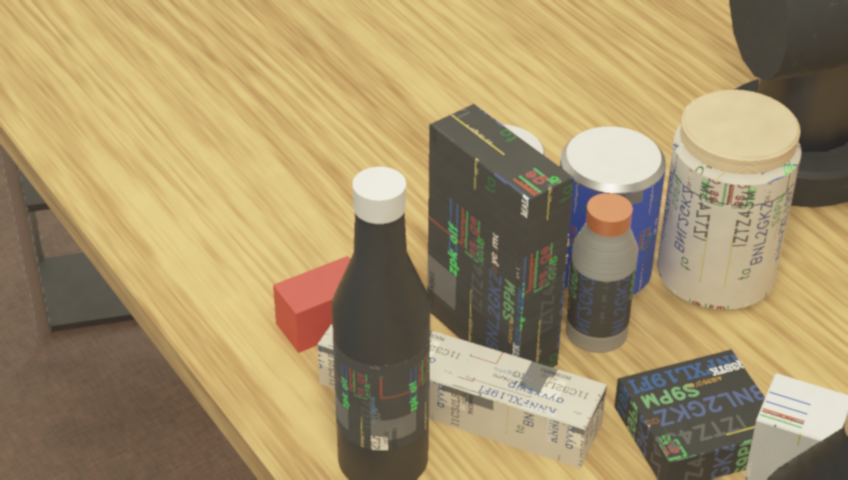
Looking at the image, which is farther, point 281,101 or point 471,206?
point 281,101

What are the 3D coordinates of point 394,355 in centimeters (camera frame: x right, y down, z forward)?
(-1.8, 6.9, 96.3)

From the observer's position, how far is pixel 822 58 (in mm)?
1185

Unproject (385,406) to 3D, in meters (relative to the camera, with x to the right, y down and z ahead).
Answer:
(-0.024, 0.102, 0.990)

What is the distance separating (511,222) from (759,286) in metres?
0.23

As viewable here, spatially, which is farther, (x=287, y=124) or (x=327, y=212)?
(x=287, y=124)

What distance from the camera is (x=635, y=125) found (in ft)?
4.40

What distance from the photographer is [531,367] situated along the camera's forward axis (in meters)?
1.07

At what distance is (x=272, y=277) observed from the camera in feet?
3.93

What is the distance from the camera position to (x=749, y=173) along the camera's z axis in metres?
1.09

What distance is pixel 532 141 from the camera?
116.8 centimetres

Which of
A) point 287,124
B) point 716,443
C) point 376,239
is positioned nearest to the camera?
point 376,239

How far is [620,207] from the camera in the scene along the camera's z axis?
108.1cm

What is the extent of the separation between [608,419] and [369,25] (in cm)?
51.0

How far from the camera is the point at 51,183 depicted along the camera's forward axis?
1279 millimetres

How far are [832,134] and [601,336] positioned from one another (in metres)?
0.27

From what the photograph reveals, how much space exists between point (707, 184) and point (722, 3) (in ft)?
1.42

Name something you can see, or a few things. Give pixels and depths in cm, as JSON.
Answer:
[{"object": "bottle", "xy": [381, 341], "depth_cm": 95.4}]
